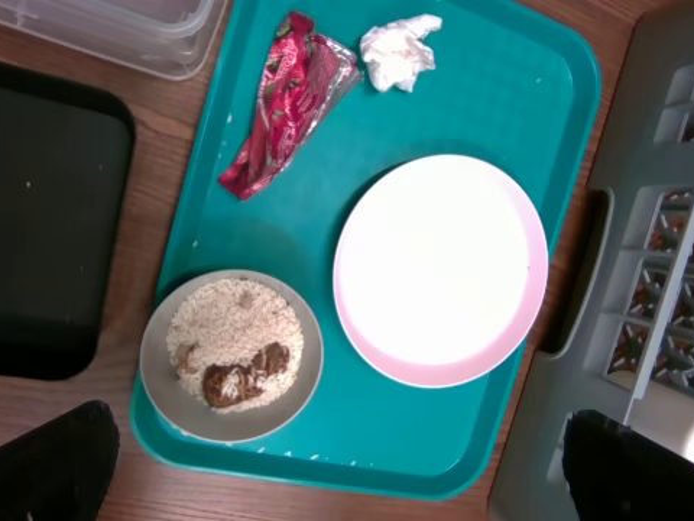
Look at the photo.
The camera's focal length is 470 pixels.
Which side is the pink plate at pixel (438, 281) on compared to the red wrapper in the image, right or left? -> Right
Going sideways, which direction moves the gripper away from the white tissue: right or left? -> Left
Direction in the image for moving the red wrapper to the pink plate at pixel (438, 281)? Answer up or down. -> Down
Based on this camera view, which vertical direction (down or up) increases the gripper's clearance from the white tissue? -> Down
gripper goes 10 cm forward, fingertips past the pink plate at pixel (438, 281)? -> No
